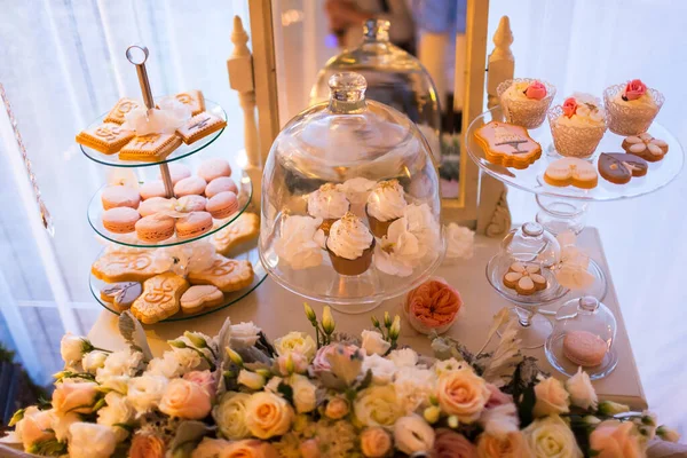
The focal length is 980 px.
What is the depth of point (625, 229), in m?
1.463
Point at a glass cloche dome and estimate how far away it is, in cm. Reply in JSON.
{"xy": [349, 203], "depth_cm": 115.1}
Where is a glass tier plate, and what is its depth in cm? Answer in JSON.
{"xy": [547, 157], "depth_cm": 116.4}
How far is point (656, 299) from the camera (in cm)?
147.6
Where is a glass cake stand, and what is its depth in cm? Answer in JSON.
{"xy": [173, 239], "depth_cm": 118.5}
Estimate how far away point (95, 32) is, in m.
1.307
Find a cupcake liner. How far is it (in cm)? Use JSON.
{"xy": [524, 107], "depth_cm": 117.4}
